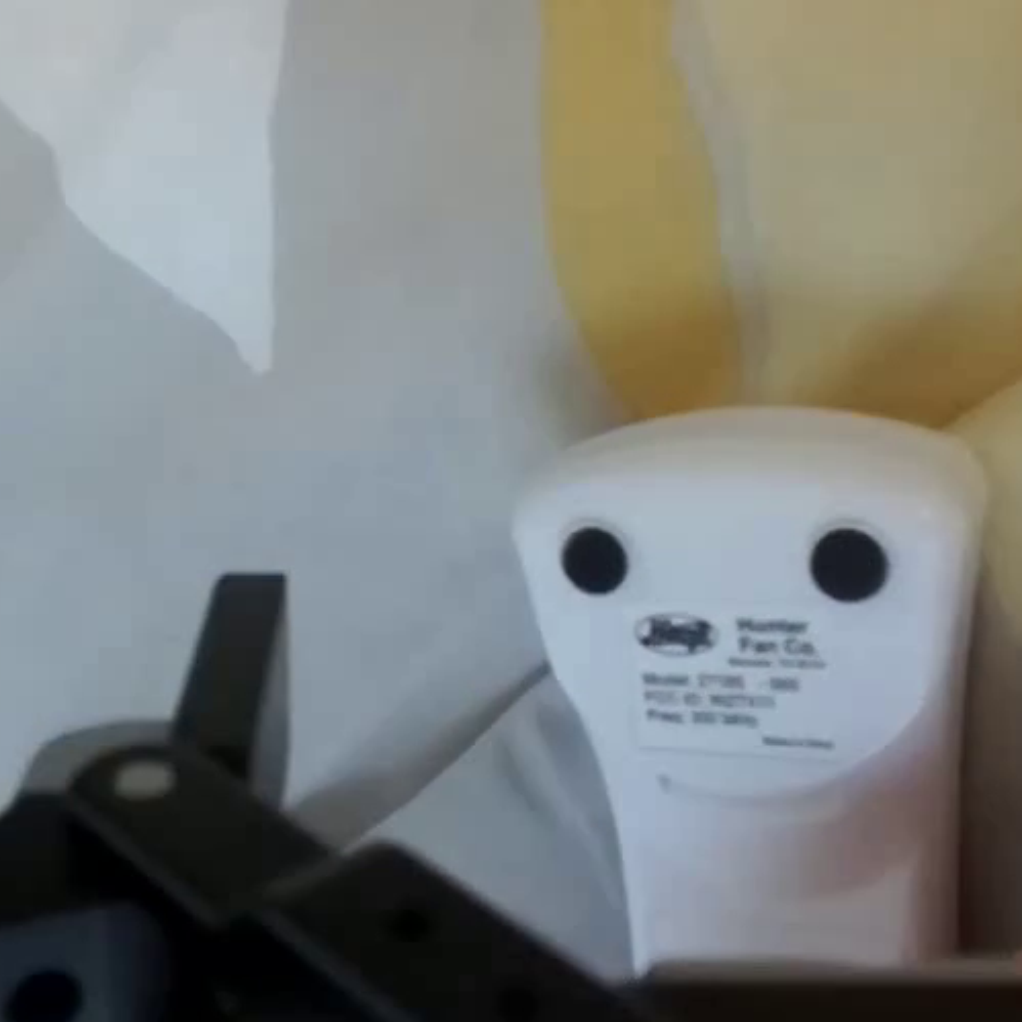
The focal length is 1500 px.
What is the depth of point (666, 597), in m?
0.206
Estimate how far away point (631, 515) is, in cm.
20.4
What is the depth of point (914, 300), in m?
0.207
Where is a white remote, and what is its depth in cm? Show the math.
Position in the image: (744, 541)
Edges: (567, 695), (960, 681)
Span in pixels = sqrt((960 - 567)^2 + (695 - 681)^2) = 393 px
Real span: about 5.3 cm
Depth = focal length * real span / span in pixels = 1500 * 5.3 / 393 = 20.2 cm
